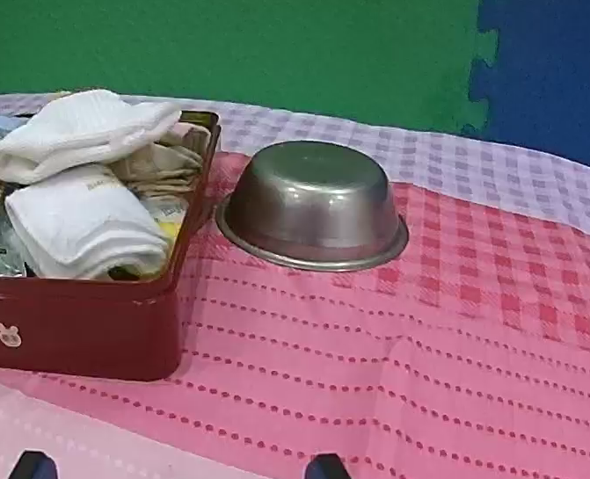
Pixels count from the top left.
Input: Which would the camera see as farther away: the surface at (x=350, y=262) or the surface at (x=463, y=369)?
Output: the surface at (x=350, y=262)
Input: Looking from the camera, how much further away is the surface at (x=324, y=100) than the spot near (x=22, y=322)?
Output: 35.9 centimetres
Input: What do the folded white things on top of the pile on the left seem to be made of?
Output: Fabric
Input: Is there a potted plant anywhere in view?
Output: No, there isn't.
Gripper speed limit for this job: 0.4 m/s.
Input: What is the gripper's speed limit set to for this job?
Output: 0.4 m/s
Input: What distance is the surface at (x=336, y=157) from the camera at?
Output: 35.5 centimetres
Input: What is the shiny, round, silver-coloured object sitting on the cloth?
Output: An upside-down bowl
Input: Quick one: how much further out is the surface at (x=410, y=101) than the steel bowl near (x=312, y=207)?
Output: 23.0 centimetres
